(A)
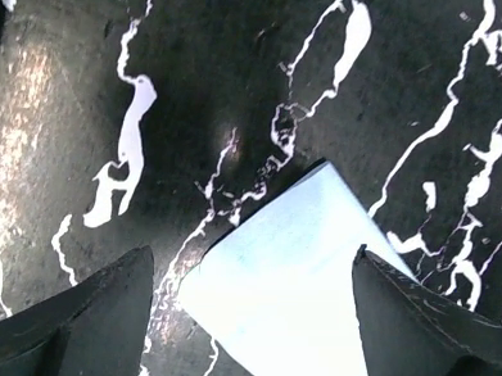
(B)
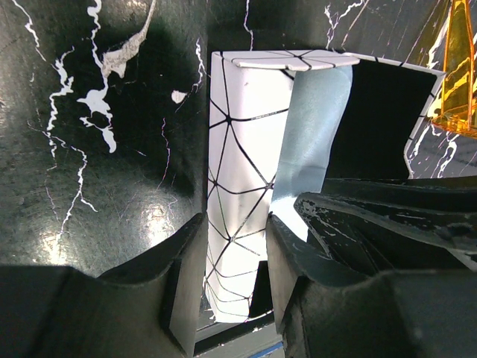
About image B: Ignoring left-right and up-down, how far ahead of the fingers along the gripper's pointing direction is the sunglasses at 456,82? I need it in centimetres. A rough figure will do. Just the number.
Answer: 9
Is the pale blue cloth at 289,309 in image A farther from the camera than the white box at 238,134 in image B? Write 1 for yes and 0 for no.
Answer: 1
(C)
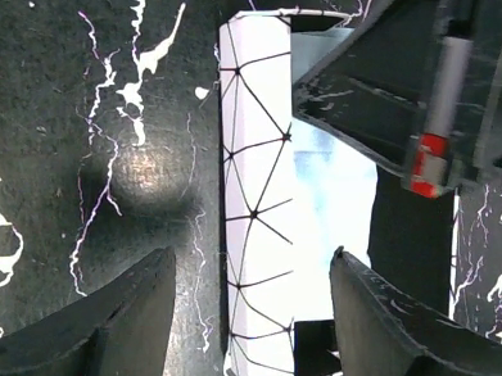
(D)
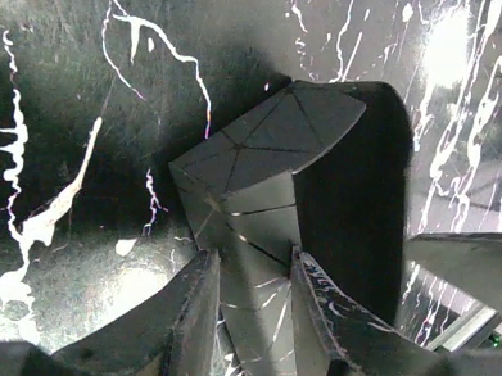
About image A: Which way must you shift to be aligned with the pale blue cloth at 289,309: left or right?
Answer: right
